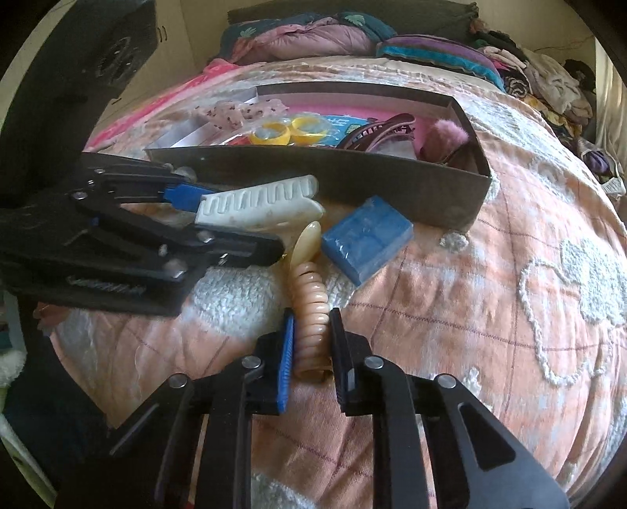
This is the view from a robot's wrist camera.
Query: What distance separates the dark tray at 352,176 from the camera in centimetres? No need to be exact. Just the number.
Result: 13
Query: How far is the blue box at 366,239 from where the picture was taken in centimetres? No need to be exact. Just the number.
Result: 11
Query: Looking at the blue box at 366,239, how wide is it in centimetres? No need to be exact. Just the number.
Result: 3
